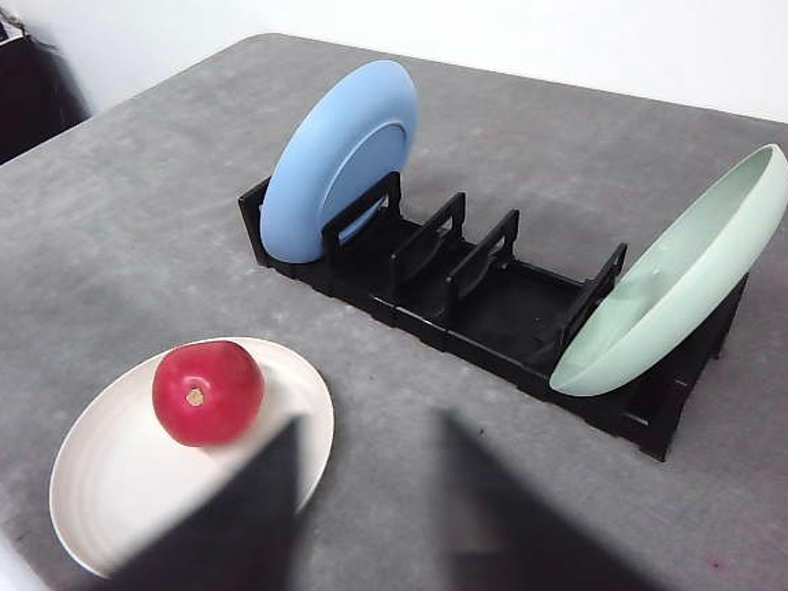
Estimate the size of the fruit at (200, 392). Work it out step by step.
Physical span ≈ 7.5 cm
Opposite edges: (152, 392), (262, 392)
Span in pixels = 262 - 152 = 110 px
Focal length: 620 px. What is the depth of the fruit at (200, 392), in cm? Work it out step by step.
Distance from the camera = focal length × physical span / span in pixels = 620 × 7.5 / 110 = 42.3 cm
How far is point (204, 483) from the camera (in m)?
0.45
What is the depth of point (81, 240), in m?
0.70
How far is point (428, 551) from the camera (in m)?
0.39
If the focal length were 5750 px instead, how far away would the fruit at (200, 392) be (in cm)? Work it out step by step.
Distance from the camera = focal length × physical span / span in pixels = 5750 × 7.5 / 110 = 392.0 cm
